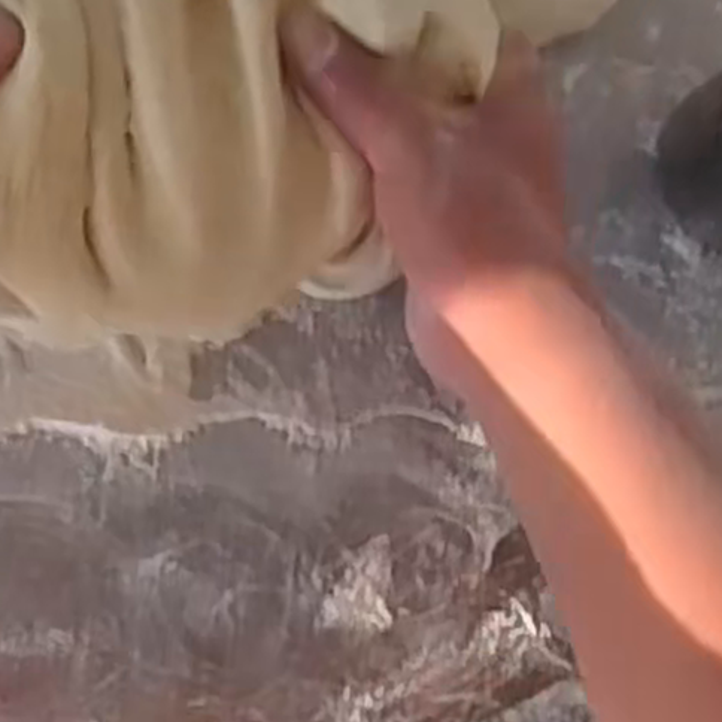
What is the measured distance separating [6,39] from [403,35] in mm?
126

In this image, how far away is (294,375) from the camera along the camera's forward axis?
477mm

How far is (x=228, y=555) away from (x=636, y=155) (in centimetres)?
24.1

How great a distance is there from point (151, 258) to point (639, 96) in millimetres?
236

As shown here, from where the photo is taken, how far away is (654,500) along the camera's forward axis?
0.33m

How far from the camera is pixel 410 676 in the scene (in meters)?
0.48

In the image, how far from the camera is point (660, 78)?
19.75 inches

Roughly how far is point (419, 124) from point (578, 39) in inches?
5.83

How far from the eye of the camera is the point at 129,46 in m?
0.36

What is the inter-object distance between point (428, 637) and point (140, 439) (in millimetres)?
143

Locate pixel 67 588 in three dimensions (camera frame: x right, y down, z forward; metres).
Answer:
(-0.117, 0.091, 0.458)

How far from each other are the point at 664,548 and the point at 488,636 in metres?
0.17

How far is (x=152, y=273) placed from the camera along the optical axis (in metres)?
0.39

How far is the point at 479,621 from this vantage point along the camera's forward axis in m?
0.48

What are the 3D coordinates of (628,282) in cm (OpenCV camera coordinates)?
(11.4, -3.3, 50.3)

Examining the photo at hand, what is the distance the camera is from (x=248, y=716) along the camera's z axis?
0.47 m

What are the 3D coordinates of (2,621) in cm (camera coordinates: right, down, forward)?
(-14.3, 10.3, 45.4)

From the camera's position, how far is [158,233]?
379 mm
